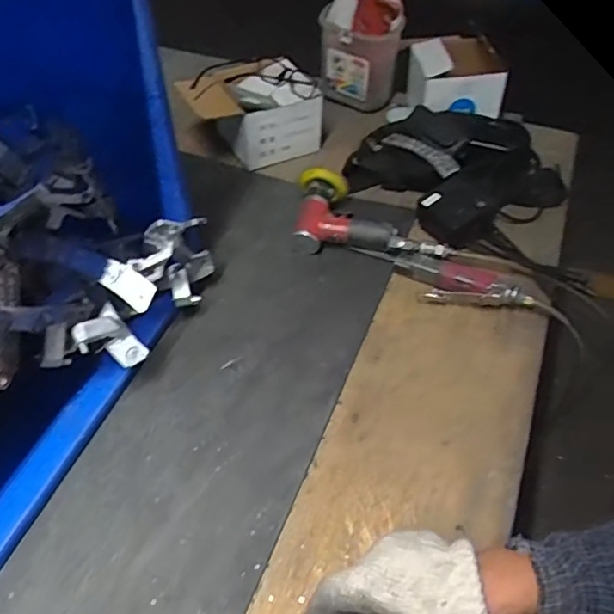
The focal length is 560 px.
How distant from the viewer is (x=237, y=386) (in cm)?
62.7

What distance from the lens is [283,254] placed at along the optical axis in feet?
2.527

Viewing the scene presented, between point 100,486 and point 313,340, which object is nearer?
point 100,486

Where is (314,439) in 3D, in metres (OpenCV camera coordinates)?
(0.008, 0.137, 0.579)

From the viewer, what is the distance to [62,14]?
51.5 centimetres

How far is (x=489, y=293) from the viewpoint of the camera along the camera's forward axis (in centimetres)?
66.4

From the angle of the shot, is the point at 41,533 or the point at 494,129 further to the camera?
the point at 494,129

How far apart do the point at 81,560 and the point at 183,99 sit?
648 mm

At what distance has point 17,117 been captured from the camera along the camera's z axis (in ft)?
1.900

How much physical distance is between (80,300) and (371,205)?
0.430 metres

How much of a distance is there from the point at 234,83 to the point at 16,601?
2.280ft

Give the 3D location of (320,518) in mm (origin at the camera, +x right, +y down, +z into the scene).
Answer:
(12, 197, 524)

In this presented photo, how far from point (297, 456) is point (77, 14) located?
46.2 cm

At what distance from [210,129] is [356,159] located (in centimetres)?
24.4

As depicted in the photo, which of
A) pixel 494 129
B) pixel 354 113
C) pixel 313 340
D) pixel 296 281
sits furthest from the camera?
pixel 354 113

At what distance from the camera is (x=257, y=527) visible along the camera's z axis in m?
0.519

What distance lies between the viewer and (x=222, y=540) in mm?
515

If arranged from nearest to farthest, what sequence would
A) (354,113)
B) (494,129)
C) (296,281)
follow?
(296,281), (494,129), (354,113)

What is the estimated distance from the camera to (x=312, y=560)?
0.501 m

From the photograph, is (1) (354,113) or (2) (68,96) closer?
(2) (68,96)

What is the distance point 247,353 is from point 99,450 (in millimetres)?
186

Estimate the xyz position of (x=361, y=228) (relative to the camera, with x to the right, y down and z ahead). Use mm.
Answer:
(72, -104, 740)

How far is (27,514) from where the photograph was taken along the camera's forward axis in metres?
0.518
